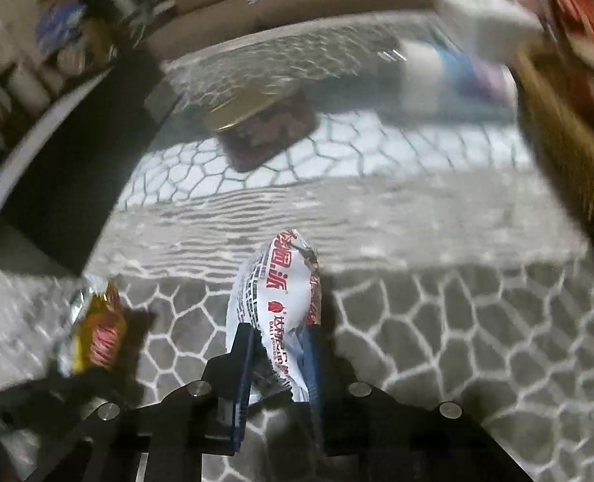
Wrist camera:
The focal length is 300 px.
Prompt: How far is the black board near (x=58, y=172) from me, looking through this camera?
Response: 0.220 m or so.

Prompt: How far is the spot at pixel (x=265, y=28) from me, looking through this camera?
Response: 0.892 m or so.

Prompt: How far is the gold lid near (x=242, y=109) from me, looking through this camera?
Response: 0.240 m or so.

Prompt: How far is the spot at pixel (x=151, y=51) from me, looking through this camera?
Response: 0.336 m or so.

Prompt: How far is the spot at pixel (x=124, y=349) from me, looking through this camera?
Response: 0.191 m or so.

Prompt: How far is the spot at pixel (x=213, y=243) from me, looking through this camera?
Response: 0.228 m or so.

